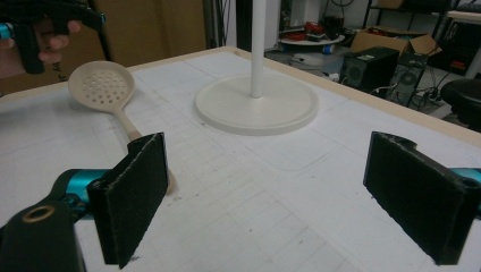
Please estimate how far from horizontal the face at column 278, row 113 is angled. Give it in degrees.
1°.
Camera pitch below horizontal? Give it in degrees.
34°.
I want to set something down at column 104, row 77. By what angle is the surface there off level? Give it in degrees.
47°.
